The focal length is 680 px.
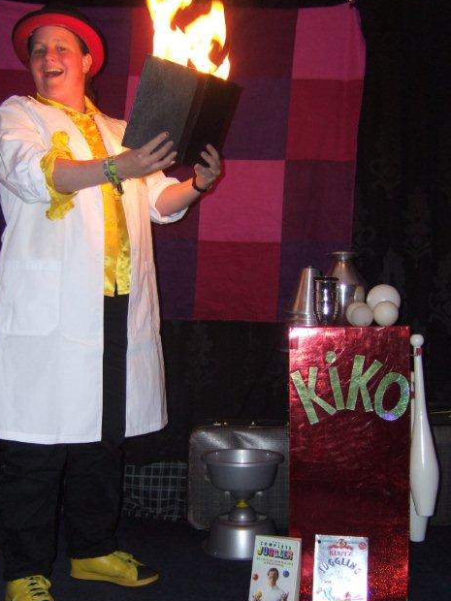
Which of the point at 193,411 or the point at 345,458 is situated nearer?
the point at 345,458

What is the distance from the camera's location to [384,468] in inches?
77.7

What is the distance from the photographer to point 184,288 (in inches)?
114

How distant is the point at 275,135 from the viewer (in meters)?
2.88

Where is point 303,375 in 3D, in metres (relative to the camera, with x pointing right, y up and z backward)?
(0.23, -0.22, -1.99)

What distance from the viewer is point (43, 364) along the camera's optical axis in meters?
1.89

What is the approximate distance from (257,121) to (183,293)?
0.79 meters

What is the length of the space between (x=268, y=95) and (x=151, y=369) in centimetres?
139

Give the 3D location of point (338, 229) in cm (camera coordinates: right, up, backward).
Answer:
(47, 30, -286)

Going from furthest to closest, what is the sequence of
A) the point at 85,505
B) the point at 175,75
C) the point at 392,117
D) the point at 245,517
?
the point at 392,117, the point at 245,517, the point at 85,505, the point at 175,75

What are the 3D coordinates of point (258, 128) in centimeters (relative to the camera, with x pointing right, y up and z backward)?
(14, 73, -289)

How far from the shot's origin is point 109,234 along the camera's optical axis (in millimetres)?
2019

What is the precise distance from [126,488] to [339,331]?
4.62 feet

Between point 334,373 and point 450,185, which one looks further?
point 450,185

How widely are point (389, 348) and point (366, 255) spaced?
3.40ft

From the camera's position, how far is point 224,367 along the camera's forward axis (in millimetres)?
2982

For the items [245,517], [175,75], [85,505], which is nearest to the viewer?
[175,75]

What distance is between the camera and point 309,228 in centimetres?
287

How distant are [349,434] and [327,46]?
1705 mm

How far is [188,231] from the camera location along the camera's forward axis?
9.50 ft

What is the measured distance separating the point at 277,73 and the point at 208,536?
192cm

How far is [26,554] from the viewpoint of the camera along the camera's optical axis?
1.92 meters
